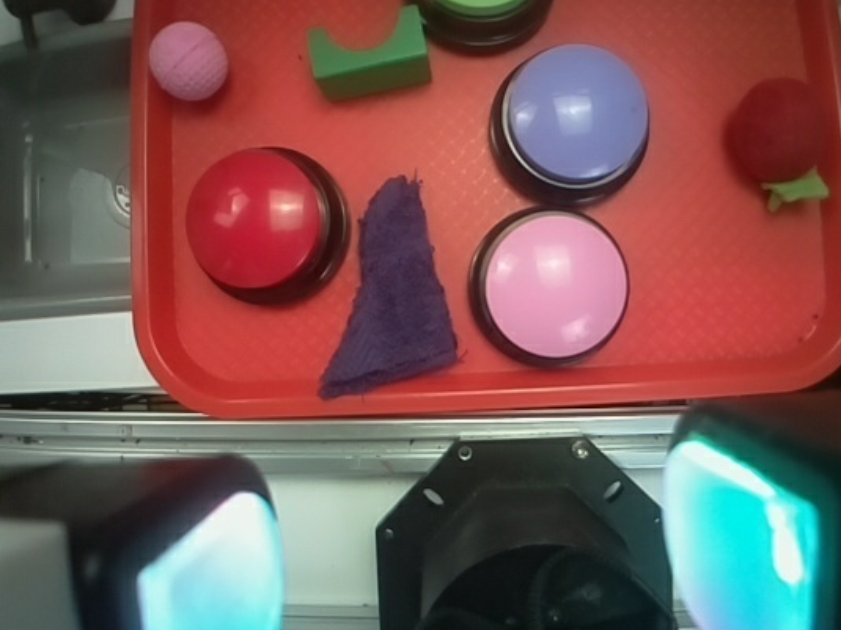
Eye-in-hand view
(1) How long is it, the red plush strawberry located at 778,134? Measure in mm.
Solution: The longest side of the red plush strawberry located at 778,134 is approximately 64 millimeters.
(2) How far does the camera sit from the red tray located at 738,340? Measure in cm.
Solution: The z-distance from the camera to the red tray located at 738,340 is 28.8 centimeters.
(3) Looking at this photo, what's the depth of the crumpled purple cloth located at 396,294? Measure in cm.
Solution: The crumpled purple cloth located at 396,294 appears at a camera distance of 26.9 centimeters.
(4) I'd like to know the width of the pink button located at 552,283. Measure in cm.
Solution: To grasp the pink button located at 552,283, the gripper must open about 7.8 centimeters.
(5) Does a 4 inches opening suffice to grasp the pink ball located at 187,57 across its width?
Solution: yep
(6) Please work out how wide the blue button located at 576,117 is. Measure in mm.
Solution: A gripper closing on the blue button located at 576,117 needs an opening of about 73 millimeters.
